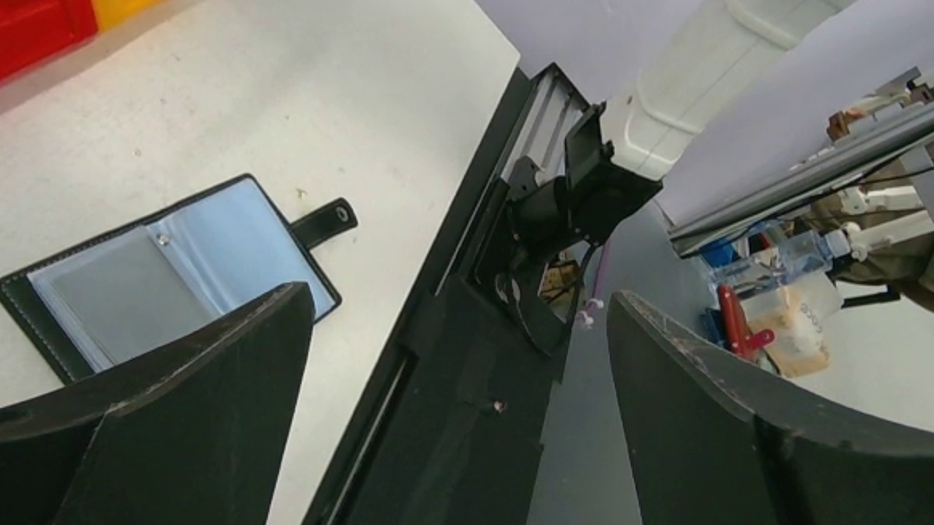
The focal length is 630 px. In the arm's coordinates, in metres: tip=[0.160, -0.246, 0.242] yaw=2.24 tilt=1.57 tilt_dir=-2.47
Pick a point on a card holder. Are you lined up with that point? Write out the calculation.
Card holder: at (145, 284)
Going straight down, the gripper lands at: (111, 496)
Gap right in the image ≈ -0.023 m, after correcting for the viewing angle (in raw pixels, the point is right of the landing spot)
Gap up in the image ≈ 0.098 m
Image right, in the arm's axes = (cos(yaw), sin(yaw)) = (cos(2.24), sin(2.24)) = (-0.620, 0.784)
Image up, in the arm's axes = (-sin(yaw), cos(yaw)) = (-0.784, -0.620)
Move = gap right × image right + gap up × image up = -0.023 × (-0.620, 0.784) + 0.098 × (-0.784, -0.620) = (-0.063, -0.079) m
Goal = tip + move = (0.160, -0.246) + (-0.063, -0.079) = (0.097, -0.325) m
Length of the move = √((-0.063)² + (-0.079)²) = 0.101 m
Lined up (within 0.02 m)? 0.101 ≥ 0.02, so no
